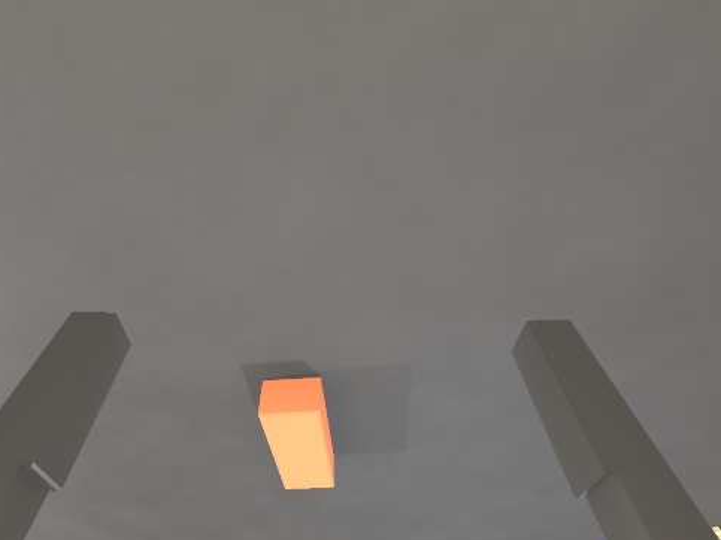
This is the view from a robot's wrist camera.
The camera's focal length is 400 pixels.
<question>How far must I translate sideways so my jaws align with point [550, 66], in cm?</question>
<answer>Around 8.4 centimetres right.</answer>
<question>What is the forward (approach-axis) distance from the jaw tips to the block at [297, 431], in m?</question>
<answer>That'd be 0.069 metres.</answer>
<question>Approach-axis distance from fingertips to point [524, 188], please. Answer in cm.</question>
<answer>Close to 10.3 centimetres.</answer>
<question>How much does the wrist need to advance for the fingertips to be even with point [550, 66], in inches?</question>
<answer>Roughly 4.1 inches ahead of the tips.</answer>
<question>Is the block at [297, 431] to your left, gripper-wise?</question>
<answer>yes</answer>
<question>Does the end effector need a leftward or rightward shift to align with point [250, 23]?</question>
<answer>Hmm, left.</answer>
